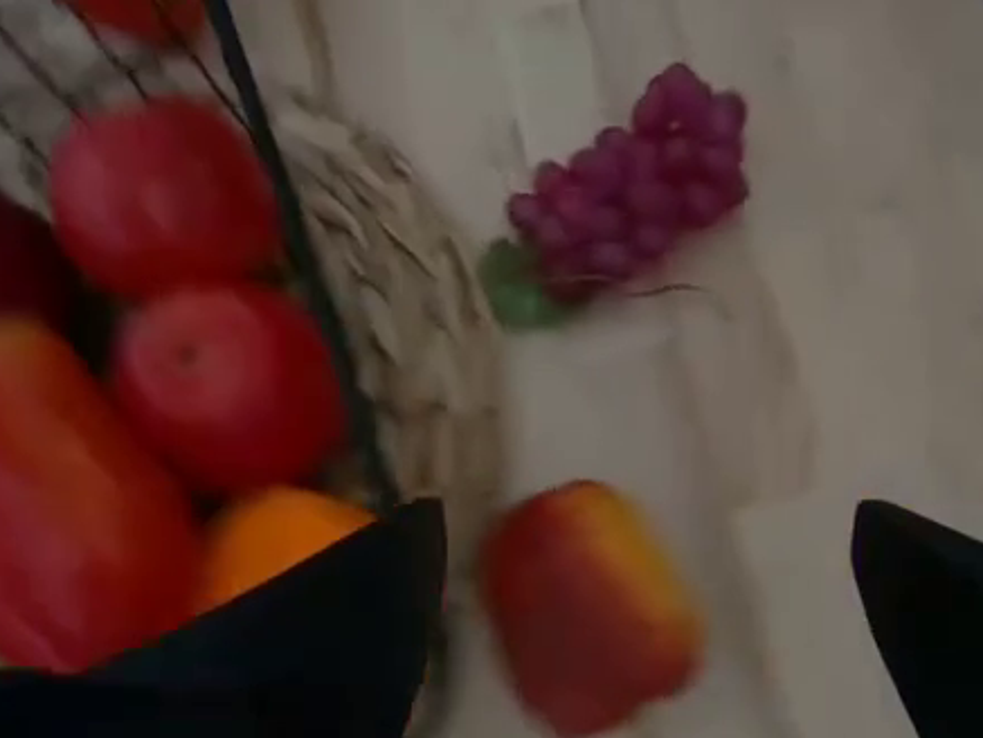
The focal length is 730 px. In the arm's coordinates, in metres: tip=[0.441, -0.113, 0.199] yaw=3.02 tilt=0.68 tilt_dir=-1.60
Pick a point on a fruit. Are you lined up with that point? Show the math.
Fruit: pixel (583, 595)
Where the gripper would land, going straight down: (660, 606)
Gap right in the image ≈ -0.026 m
Gap up in the image ≈ 0.003 m
Image right, in the arm's axes = (cos(yaw), sin(yaw)) = (cos(3.02), sin(3.02)) = (-0.993, 0.121)
Image up, in the arm's axes = (-sin(yaw), cos(yaw)) = (-0.121, -0.993)
Move = gap right × image right + gap up × image up = -0.026 × (-0.993, 0.121) + 0.003 × (-0.121, -0.993) = (0.025, -0.006) m
Goal = tip + move = (0.441, -0.113) + (0.025, -0.006) = (0.466, -0.119) m
Distance to move = √(0.025² + (-0.006)²) = 0.026 m
Lined up (within 0.02 m)? 0.026 ≥ 0.02, so no
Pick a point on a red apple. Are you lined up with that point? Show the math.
Red apple: pixel (223, 381)
Where the gripper would land, going straight down: (660, 606)
Gap right in the image ≈ -0.144 m
Gap up in the image ≈ 0.070 m
Image right, in the arm's axes = (cos(yaw), sin(yaw)) = (cos(3.02), sin(3.02)) = (-0.993, 0.121)
Image up, in the arm's axes = (-sin(yaw), cos(yaw)) = (-0.121, -0.993)
Move = gap right × image right + gap up × image up = -0.144 × (-0.993, 0.121) + 0.070 × (-0.121, -0.993) = (0.135, -0.087) m
Goal = tip + move = (0.441, -0.113) + (0.135, -0.087) = (0.576, -0.200) m
Distance to move = √(0.135² + (-0.087)²) = 0.161 m
Lined up (within 0.02 m)? 0.161 ≥ 0.02, so no
